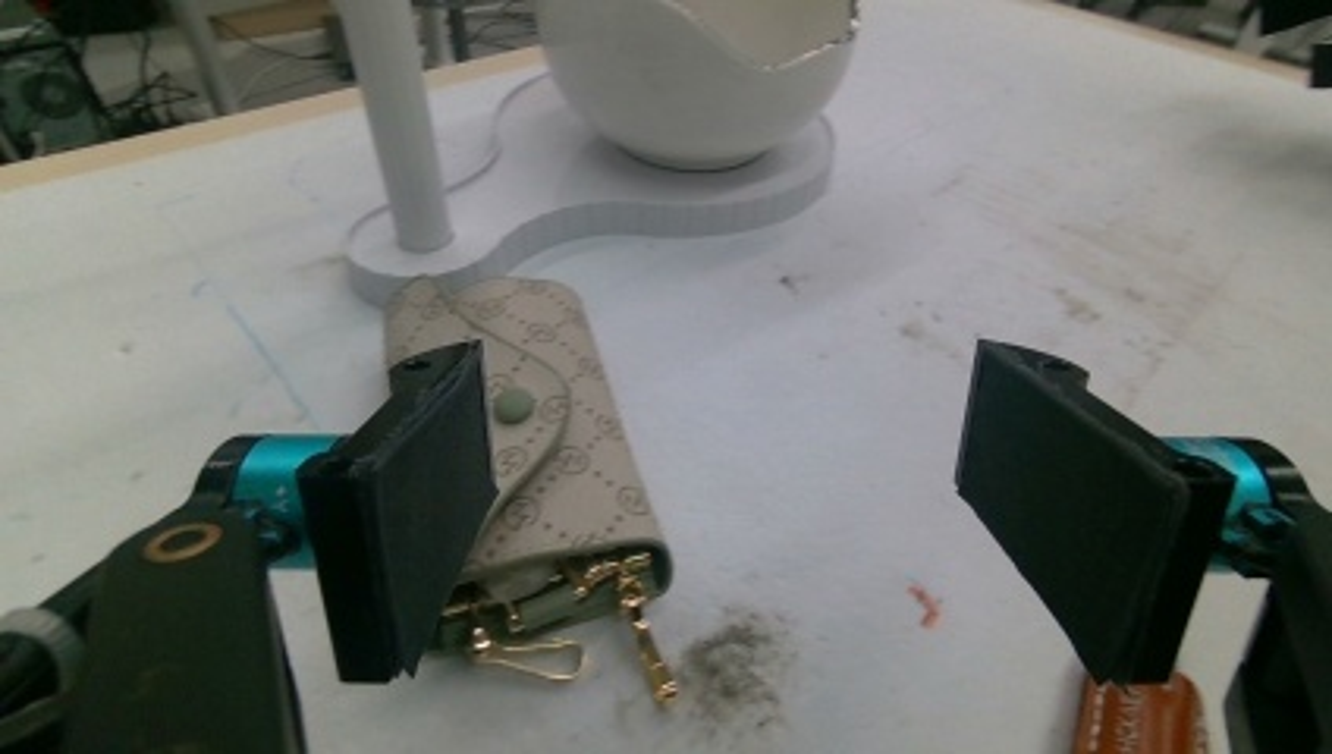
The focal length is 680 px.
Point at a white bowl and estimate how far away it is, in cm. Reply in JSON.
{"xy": [695, 76], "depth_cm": 24.8}
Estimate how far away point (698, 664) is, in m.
0.158
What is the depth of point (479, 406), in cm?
9.7
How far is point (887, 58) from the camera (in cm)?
46.8
